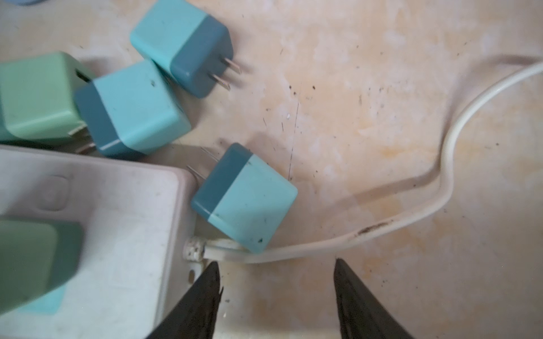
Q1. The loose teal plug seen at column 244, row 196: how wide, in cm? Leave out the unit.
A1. 4.4

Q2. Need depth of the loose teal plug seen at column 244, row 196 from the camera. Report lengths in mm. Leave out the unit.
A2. 99

